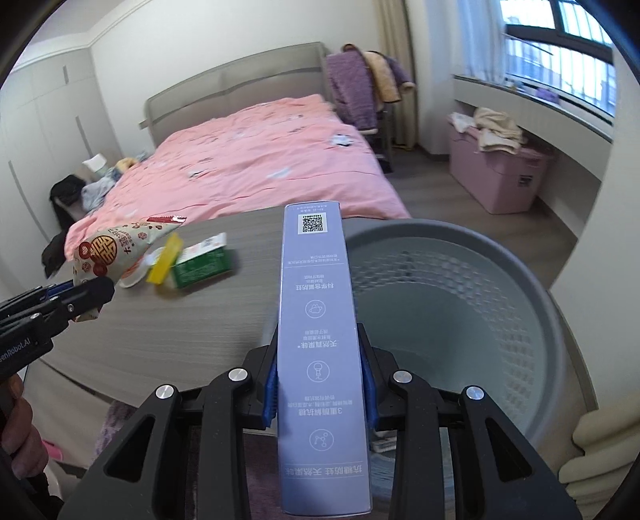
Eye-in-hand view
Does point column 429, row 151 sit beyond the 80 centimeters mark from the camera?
yes
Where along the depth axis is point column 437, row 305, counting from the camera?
Approximately 29.5 centimeters.
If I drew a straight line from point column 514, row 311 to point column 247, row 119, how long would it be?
Around 203.0 centimeters, point to point.
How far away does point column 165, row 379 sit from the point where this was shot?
19.1 centimeters from the camera.
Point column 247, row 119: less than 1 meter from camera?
no
